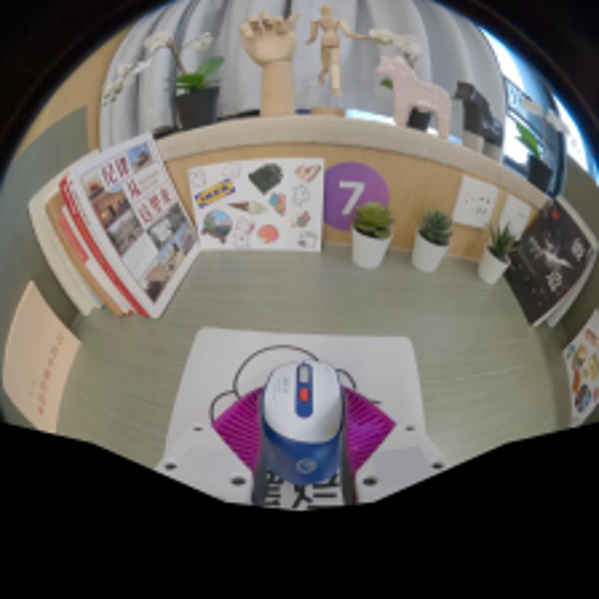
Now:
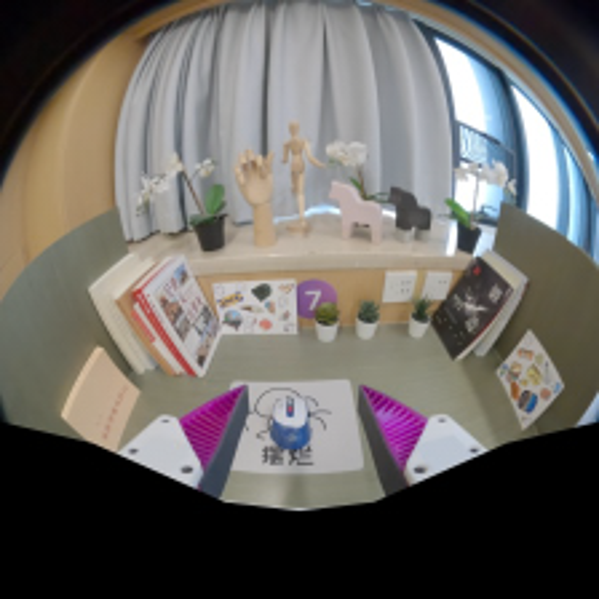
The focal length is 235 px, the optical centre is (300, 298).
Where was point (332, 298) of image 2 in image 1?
[382, 197]
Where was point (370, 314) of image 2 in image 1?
[439, 231]
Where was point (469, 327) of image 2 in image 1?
[551, 284]
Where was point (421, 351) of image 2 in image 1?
[496, 305]
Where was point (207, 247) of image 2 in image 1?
[189, 124]
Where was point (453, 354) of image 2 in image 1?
[530, 317]
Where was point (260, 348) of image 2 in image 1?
[257, 272]
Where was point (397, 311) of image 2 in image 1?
[465, 241]
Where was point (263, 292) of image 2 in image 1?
[268, 179]
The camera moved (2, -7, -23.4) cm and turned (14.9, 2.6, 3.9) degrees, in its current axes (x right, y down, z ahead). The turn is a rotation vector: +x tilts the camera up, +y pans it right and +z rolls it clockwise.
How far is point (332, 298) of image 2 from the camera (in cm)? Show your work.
Same point in image 1: (382, 197)
Lens distortion: too large to triangulate
Estimated depth ≈ 58.7 cm
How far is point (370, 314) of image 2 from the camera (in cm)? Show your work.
Same point in image 1: (439, 231)
Lens distortion: too large to triangulate
Estimated depth ≈ 55.9 cm
